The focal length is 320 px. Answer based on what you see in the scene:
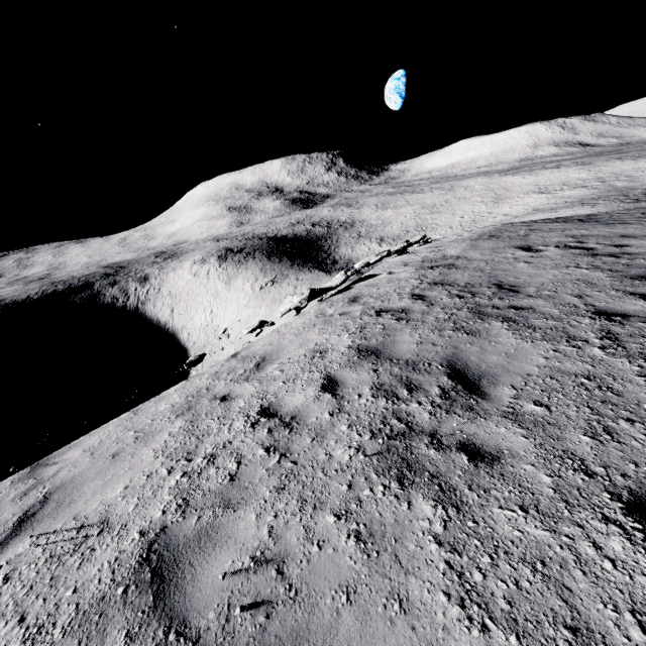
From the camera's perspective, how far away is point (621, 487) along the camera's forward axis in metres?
2.67

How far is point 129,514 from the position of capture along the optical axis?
3.52m

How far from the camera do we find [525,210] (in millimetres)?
62219

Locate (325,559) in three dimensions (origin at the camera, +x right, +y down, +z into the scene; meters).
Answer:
(0.02, 1.91, 2.60)

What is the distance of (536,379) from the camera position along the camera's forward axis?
419cm

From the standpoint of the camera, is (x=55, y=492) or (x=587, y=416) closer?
(x=587, y=416)

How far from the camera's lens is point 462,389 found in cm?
430

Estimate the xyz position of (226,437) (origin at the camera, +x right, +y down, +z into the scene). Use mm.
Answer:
(-1335, 1586, 4473)

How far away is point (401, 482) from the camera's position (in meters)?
3.13

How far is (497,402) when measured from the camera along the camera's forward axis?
3.93m

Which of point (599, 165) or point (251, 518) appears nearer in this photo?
point (251, 518)

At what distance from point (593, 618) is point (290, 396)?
12.5 ft

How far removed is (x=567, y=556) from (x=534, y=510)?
0.37 metres

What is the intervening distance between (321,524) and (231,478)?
1.25m

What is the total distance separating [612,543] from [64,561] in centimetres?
472

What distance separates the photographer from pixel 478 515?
2.69 metres

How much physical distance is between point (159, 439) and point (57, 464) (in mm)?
1716

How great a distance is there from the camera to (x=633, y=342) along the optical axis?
4512 millimetres

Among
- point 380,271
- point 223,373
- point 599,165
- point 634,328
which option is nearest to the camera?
point 634,328

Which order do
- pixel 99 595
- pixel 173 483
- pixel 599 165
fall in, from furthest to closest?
pixel 599 165
pixel 173 483
pixel 99 595

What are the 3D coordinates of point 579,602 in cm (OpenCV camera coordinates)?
(163, 177, 205)

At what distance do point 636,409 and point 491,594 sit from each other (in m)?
2.65

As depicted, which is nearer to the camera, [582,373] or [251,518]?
[251,518]
